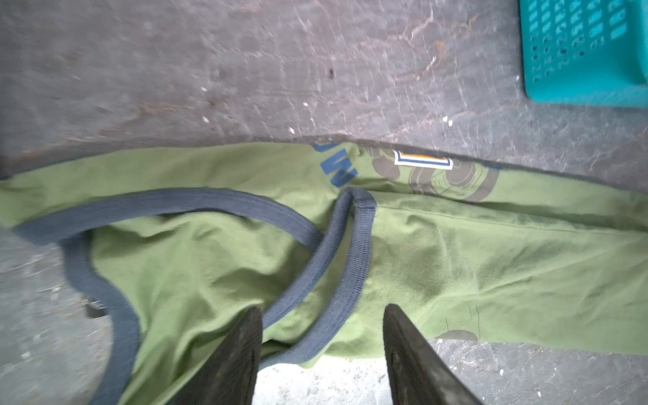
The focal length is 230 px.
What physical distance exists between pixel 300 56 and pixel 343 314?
22.1 cm

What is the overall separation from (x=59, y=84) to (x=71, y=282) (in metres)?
0.144

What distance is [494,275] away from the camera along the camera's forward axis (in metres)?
0.246

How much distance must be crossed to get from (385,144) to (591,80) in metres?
0.181

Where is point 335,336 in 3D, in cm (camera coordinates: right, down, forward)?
(1.1, 12.2, 20.9)

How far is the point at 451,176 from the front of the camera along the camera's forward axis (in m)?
0.242

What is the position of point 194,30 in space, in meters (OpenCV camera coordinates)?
(-0.113, -0.135, 0.199)

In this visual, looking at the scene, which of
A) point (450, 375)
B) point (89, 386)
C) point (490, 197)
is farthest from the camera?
point (490, 197)

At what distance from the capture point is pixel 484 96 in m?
0.256

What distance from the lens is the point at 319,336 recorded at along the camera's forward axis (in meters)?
0.188

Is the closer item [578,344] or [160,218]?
[160,218]

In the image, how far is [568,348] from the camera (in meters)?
0.263

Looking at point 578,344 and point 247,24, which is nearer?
point 247,24

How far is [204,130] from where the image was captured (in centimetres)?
19.6

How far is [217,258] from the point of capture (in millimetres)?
192

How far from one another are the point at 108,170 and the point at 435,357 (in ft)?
0.795

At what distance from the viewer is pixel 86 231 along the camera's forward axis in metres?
0.176
